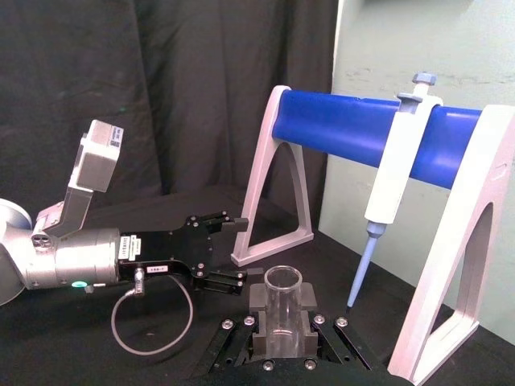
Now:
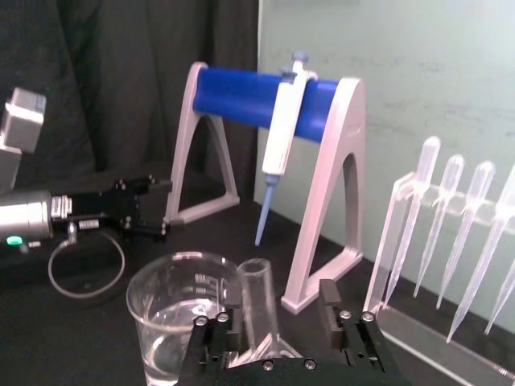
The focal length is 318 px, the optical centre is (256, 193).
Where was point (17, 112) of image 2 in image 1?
[92, 149]
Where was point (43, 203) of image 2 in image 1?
[112, 243]
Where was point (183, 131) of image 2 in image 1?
[260, 159]
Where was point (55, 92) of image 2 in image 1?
[129, 115]
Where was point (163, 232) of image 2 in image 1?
[240, 283]
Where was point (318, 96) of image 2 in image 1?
[445, 128]
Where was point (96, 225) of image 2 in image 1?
[165, 270]
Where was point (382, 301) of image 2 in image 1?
out of view
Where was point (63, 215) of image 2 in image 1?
[131, 258]
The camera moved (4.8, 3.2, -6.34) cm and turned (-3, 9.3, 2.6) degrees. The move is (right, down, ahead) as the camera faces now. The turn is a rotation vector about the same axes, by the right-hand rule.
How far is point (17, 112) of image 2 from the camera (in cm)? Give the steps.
Same point in image 1: (92, 149)
Lens distortion: small
Without the rotation = (92, 149) rotated by (3, -9.3, -2.6) degrees = (16, 136)
Disparity in y = 136 - 112 = 24 px
Pixels from centre = 136 - 193 = -57 px
Depth = (focal length * move down - pixels from centre * move ahead) / disparity = (318 * 3.2 - (-57) * (-6.34)) / 24 = (1017.6 - 361.38) / 24 = 656.22 / 24 = 27.3 cm
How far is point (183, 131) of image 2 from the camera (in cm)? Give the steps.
Same point in image 1: (260, 159)
Lens distortion: small
Without the rotation = (260, 159) rotated by (3, -9.3, -2.6) degrees = (206, 143)
Disparity in x = 206 - 183 = 23 px
Pixels from centre = 206 - 256 = -50 px
Depth = (focal length * move right - pixels from centre * move ahead) / disparity = (318 * 4.8 - (-50) * (-6.34)) / 23 = (1526.4 - 317) / 23 = 1209.4 / 23 = 52.6 cm
